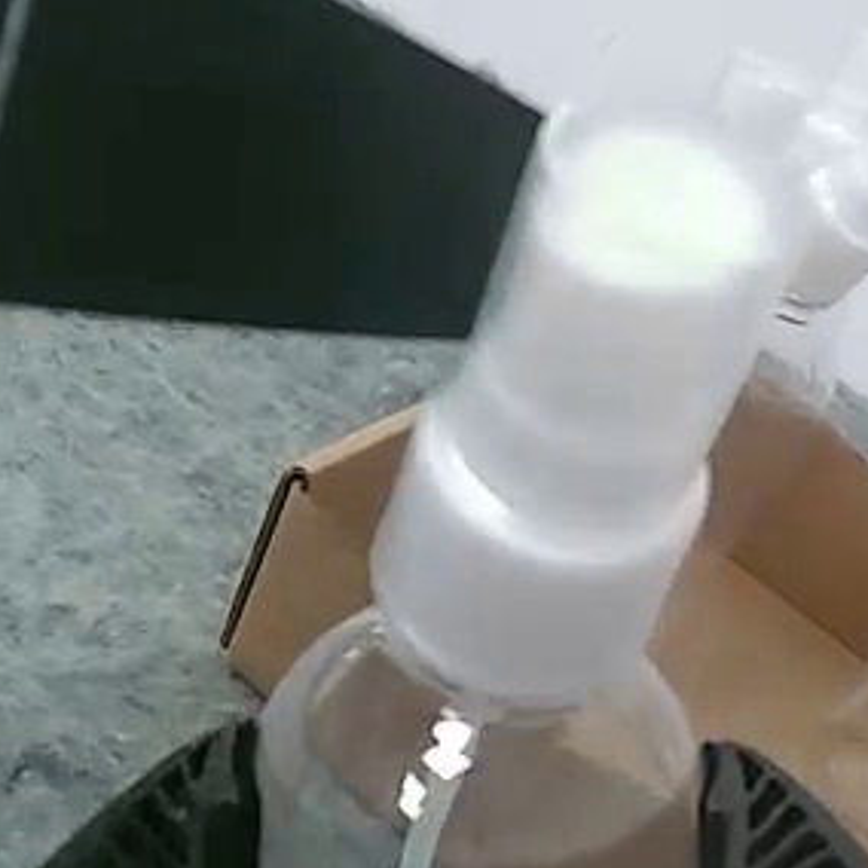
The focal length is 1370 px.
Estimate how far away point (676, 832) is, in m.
0.122
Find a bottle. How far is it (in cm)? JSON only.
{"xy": [478, 759], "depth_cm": 11.4}
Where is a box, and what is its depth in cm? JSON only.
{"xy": [811, 560], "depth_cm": 37.2}
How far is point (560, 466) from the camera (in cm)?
9.9
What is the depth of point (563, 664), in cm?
11.3
